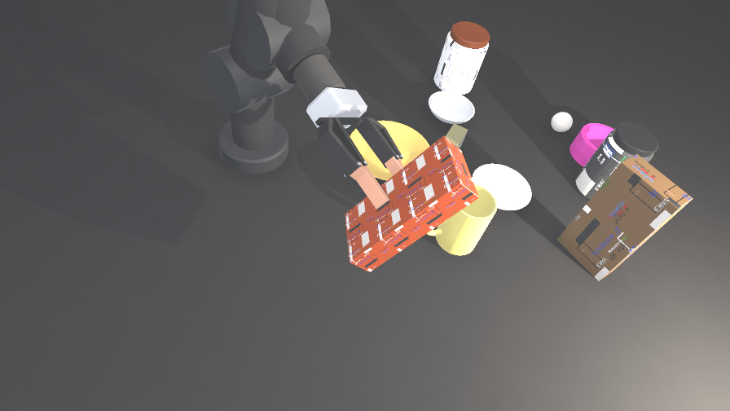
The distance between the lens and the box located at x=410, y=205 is 544 mm.
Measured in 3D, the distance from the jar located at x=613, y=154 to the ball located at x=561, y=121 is 195 mm.
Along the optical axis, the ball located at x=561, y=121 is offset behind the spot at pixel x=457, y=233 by 256 mm.
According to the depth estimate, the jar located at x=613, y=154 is 800 mm from the camera.
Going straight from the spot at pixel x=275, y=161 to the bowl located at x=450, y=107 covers 417 mm.
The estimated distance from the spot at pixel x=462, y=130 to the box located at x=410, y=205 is 398 mm.
